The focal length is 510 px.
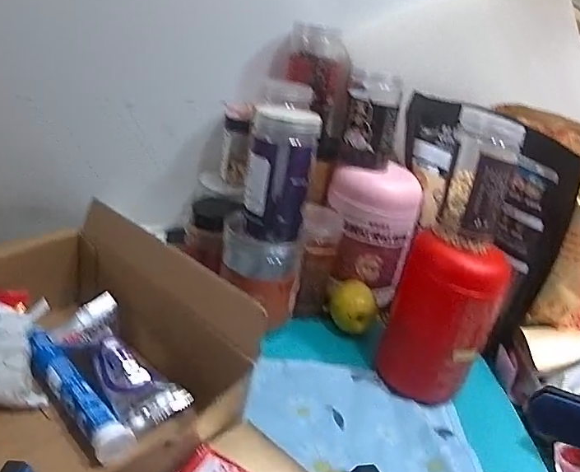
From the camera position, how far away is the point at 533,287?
0.504 metres

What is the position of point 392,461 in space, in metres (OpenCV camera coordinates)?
(0.094, 0.186, 0.395)

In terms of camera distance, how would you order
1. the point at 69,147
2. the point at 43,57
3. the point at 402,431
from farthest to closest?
the point at 69,147 → the point at 43,57 → the point at 402,431

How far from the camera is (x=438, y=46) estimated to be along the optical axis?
1.918ft

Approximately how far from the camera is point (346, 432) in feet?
1.363

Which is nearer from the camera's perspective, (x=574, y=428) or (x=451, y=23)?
(x=574, y=428)

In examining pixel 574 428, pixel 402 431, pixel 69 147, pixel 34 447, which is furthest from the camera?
pixel 69 147

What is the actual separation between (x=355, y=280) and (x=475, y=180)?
20.1 centimetres

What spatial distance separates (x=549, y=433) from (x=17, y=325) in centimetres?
36.1

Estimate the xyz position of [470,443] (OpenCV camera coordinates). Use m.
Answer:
(0.179, 0.183, 0.428)

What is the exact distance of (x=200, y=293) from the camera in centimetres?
37.3

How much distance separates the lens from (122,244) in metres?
0.420

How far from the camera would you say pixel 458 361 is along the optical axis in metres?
0.444

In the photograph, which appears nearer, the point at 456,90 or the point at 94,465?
the point at 94,465

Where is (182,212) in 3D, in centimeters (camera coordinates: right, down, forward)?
(-14.2, -3.3, 66.4)

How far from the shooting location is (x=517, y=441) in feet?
1.428

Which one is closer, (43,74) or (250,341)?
(250,341)

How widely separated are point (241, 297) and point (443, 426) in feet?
0.807

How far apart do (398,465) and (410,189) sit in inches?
11.51

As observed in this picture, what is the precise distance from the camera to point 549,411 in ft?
0.540

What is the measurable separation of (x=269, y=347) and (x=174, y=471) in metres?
0.211

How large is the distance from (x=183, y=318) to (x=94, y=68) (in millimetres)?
358

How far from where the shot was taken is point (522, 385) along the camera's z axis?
1.610 ft
